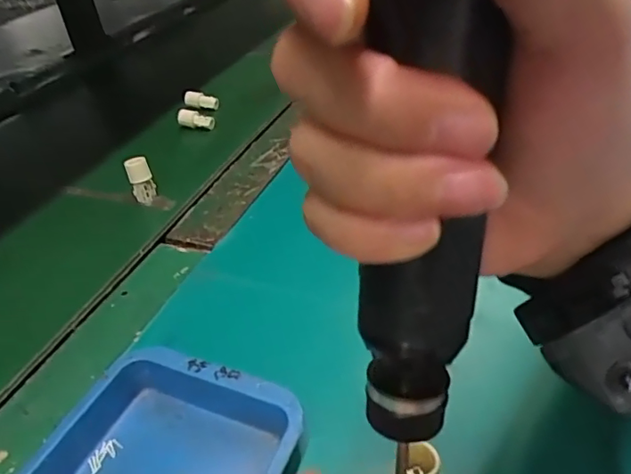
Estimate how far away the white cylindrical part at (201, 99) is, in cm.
67.2
